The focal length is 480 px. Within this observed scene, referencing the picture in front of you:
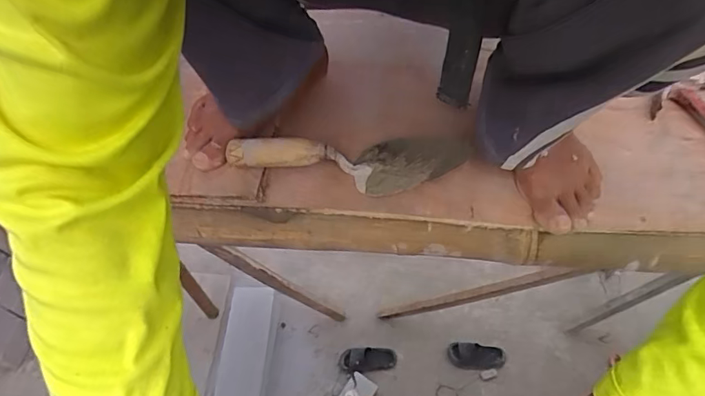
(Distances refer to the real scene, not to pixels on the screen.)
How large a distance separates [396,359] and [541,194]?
6.475ft

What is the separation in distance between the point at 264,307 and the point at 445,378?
94.4cm

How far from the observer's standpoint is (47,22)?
0.206m

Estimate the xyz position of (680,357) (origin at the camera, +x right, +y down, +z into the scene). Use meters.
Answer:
(0.183, 0.089, 0.267)

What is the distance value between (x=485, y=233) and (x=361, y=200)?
0.141 m

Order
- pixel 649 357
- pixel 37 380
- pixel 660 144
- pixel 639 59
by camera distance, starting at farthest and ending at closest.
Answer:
pixel 37 380 → pixel 660 144 → pixel 649 357 → pixel 639 59

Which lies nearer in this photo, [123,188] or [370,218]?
[123,188]

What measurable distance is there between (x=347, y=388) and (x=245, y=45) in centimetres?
195.6

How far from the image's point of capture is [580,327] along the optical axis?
2306 millimetres

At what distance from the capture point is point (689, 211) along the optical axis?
1.697ft

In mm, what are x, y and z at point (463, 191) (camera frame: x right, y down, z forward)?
(126, -7, 542)

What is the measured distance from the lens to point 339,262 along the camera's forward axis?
8.748 ft

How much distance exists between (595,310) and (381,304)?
101.7 cm

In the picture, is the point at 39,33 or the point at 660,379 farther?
the point at 660,379

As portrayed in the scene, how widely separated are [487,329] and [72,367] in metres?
2.354

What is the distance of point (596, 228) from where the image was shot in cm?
50.5

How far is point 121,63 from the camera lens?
231mm

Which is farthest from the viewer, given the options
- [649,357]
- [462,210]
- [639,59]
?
[462,210]

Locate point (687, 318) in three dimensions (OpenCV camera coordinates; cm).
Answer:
(18.9, 6.8, 27.0)

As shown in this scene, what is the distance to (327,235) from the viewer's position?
552mm

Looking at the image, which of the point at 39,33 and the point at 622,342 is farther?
the point at 622,342

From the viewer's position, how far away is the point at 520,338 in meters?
2.339

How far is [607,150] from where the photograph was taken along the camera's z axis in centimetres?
57.8
